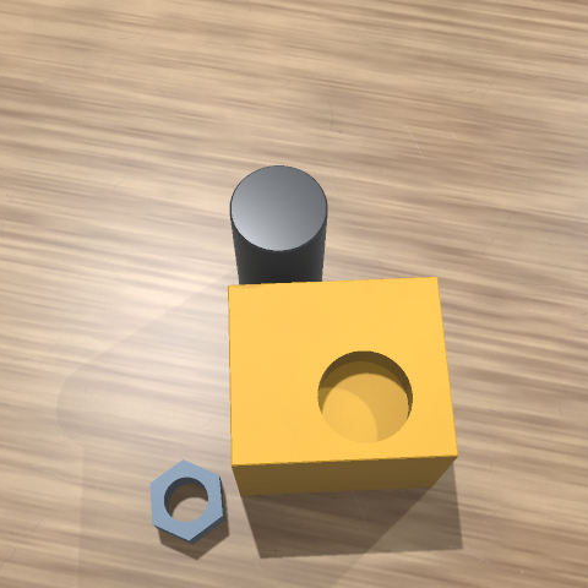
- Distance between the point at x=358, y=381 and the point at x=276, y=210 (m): 0.082
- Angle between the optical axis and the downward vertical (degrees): 22
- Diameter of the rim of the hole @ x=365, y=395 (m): 0.040
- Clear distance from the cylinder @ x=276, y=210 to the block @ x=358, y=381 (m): 0.008
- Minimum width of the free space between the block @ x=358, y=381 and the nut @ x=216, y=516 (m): 0.008
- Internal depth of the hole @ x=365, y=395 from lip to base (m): 0.015
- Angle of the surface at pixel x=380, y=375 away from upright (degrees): 89
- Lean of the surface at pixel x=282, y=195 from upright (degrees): 90
